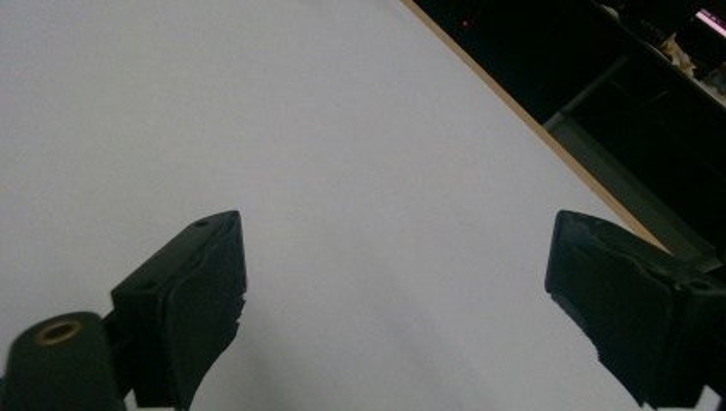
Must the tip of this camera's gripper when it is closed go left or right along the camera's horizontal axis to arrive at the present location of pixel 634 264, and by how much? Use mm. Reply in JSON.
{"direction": "right", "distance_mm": 41}

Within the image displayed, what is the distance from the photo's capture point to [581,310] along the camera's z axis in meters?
0.08

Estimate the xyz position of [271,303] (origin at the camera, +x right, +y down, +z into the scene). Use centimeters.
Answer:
(-3.6, 3.9, 14.8)

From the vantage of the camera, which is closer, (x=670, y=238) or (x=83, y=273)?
(x=83, y=273)

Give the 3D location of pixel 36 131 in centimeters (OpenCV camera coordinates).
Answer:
(-12.7, -2.9, 14.4)

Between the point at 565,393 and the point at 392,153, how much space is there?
0.17 metres

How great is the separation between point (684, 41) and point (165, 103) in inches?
63.10

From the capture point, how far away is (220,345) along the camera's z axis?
80 millimetres

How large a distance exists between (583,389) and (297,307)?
16.8cm

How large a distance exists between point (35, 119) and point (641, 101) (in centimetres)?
178.8

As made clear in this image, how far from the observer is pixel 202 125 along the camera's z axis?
18.6 cm

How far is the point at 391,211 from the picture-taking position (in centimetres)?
21.6

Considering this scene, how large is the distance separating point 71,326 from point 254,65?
207mm

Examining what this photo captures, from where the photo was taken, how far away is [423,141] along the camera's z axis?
28.1 centimetres

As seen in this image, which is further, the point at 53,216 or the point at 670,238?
the point at 670,238

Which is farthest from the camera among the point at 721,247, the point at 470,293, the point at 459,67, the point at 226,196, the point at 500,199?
the point at 721,247

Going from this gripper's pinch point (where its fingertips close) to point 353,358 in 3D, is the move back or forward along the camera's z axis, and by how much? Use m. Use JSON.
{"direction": "forward", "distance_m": 0.038}

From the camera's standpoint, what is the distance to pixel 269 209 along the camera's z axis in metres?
0.17

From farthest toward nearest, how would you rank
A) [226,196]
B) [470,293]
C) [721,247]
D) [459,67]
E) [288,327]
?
[721,247]
[459,67]
[470,293]
[226,196]
[288,327]

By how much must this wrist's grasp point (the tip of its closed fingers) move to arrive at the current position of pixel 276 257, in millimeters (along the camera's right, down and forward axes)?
(-46, 16, 49)

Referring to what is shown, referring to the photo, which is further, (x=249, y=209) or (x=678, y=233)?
(x=678, y=233)

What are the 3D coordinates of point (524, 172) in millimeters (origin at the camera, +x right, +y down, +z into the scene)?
(145, -29, 332)

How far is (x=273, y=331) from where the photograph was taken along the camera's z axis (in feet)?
0.47

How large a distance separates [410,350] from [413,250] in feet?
0.18

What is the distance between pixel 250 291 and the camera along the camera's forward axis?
0.15m

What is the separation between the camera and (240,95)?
213 mm

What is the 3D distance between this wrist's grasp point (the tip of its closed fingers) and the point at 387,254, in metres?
0.08
